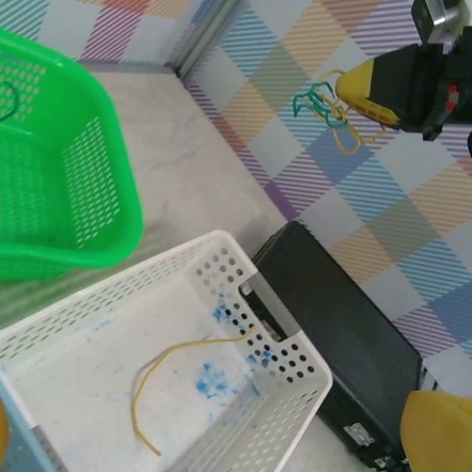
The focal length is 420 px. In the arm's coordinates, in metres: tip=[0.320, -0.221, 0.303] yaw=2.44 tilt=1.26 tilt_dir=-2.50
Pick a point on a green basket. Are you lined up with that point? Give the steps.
Green basket: at (36, 202)
Where the gripper would land if lowered vertically: below the picture
Gap right in the picture ≈ -0.032 m
Gap up in the picture ≈ 0.306 m
Picture right, in the arm's axes = (cos(yaw), sin(yaw)) = (cos(2.44), sin(2.44)) = (-0.764, 0.645)
Picture up, in the arm's axes = (-sin(yaw), cos(yaw)) = (-0.645, -0.764)
Move = gap right × picture right + gap up × picture up = -0.032 × (-0.764, 0.645) + 0.306 × (-0.645, -0.764) = (-0.173, -0.254) m
Target = tip + move = (0.320, -0.221) + (-0.173, -0.254) = (0.147, -0.475) m
Distance to move = √((-0.173)² + (-0.254)²) = 0.307 m
Lined up (within 0.02 m)? 0.307 ≥ 0.02, so no
